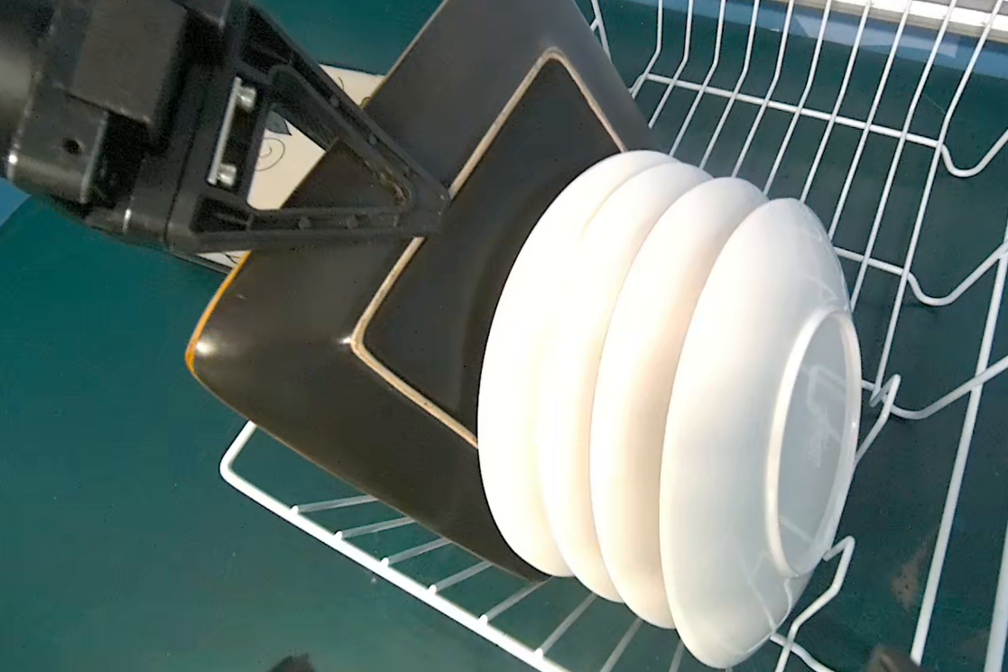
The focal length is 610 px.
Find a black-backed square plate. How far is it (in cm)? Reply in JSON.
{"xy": [316, 364], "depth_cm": 19.8}
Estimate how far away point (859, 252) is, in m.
0.42
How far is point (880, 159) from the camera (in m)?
0.45
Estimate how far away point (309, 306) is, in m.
0.20
